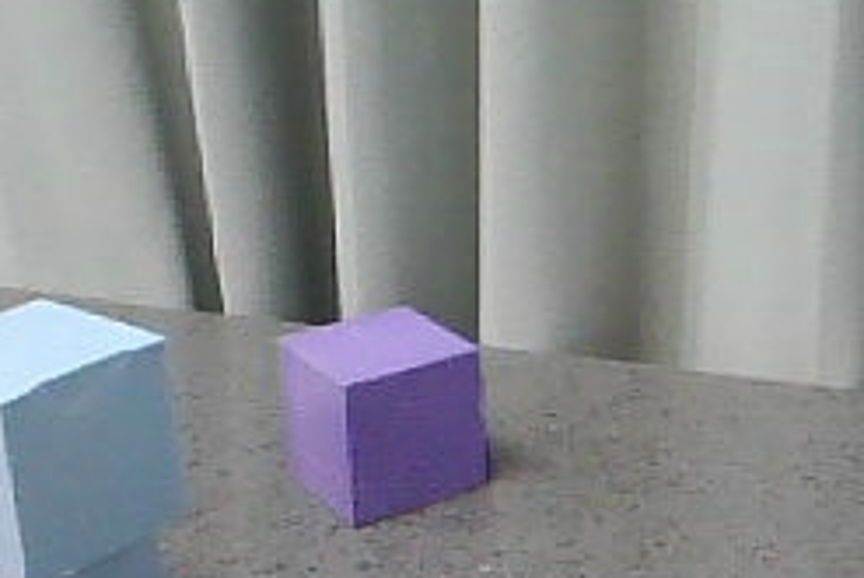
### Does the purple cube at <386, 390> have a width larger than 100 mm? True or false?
false

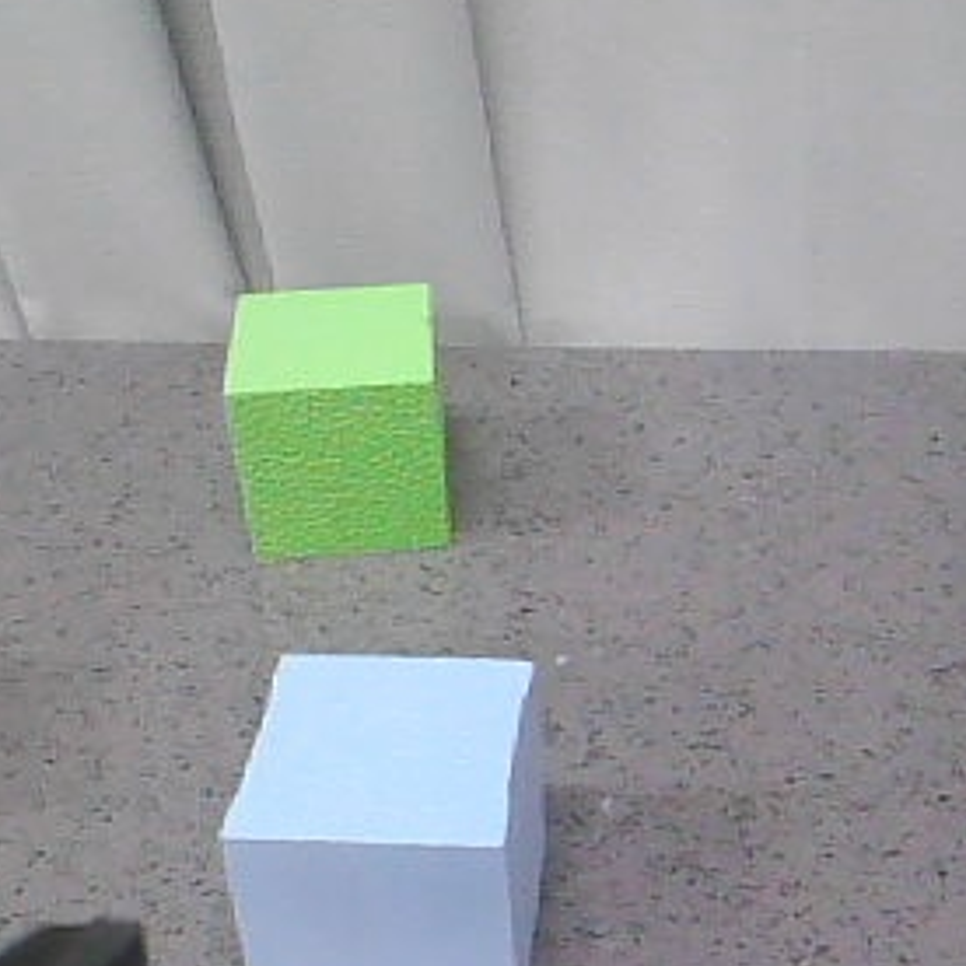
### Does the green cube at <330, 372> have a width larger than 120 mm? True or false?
false

